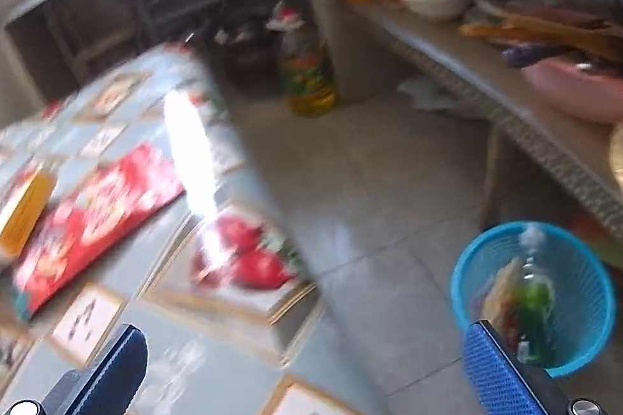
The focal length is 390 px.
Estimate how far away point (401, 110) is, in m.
1.148
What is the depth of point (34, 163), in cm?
48.3
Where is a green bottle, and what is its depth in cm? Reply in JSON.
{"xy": [532, 300], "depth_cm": 48.9}
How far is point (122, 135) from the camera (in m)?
0.448
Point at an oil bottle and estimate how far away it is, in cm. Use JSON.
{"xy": [309, 70], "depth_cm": 110.3}
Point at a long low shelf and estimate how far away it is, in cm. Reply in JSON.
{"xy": [570, 159], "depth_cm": 41.9}
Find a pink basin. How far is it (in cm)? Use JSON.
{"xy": [583, 89], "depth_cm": 39.3}
